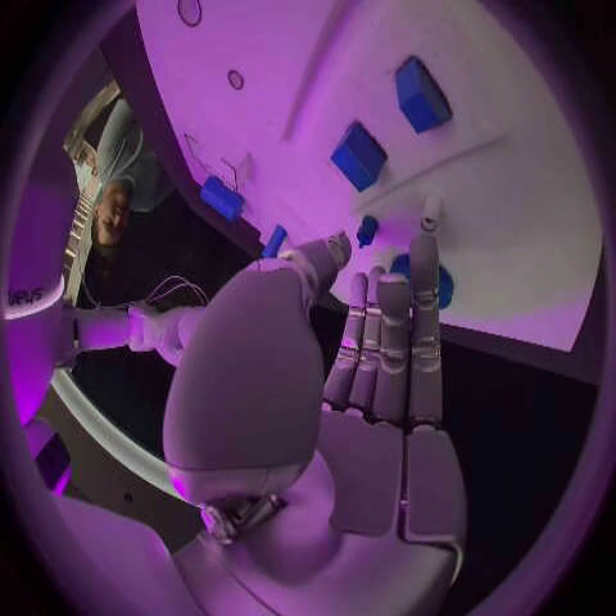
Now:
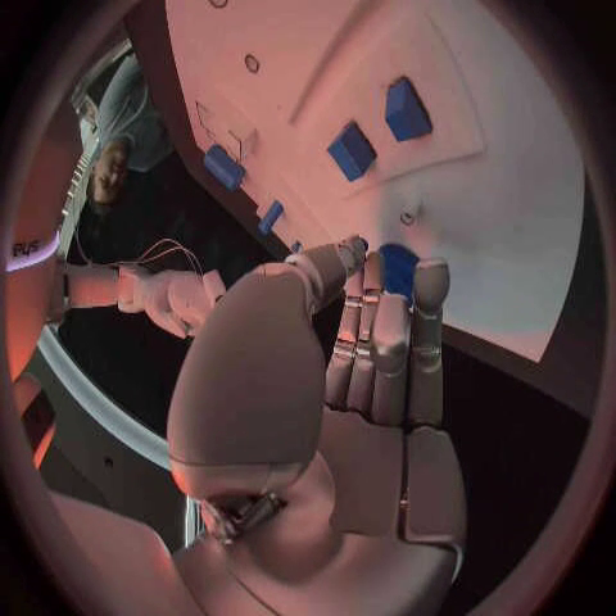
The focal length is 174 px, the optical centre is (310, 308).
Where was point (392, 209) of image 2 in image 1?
[408, 216]
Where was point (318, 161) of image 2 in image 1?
[321, 174]
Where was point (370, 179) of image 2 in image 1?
[383, 184]
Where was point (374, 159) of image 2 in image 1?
[384, 162]
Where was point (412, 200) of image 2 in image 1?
[430, 203]
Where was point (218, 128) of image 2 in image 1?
[211, 158]
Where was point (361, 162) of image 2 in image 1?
[371, 167]
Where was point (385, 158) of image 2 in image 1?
[398, 158]
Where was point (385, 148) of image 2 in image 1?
[397, 146]
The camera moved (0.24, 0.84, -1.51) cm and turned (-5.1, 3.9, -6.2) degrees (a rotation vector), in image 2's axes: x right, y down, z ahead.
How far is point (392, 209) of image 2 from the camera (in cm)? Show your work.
Same point in image 1: (408, 216)
Lens distortion: too large to triangulate
Estimated depth ≈ 11.4 cm
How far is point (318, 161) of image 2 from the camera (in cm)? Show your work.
Same point in image 1: (321, 174)
Lens distortion: too large to triangulate
Estimated depth ≈ 12.0 cm
